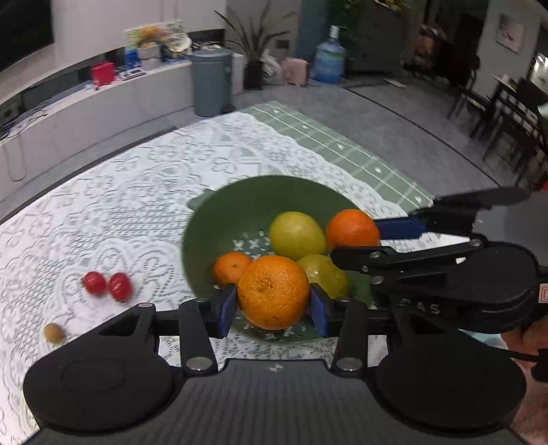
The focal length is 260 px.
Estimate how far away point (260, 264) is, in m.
0.14
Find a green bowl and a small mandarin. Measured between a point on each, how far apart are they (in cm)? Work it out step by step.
Green bowl: pixel (240, 202), depth ≈ 30.1 cm
Small mandarin: pixel (232, 269), depth ≈ 26.4 cm
Difference in the image plane ≈ 7.4 cm
Depth difference = 30.1 − 26.4 = 3.7 cm
Straight-line distance = √(difference in the image plane² + depth difference²) = √(7.4² + 3.7²) = 8.3 cm
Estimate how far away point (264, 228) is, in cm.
33.9
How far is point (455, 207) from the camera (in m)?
0.15
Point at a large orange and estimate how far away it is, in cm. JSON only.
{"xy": [273, 291], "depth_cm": 13.4}
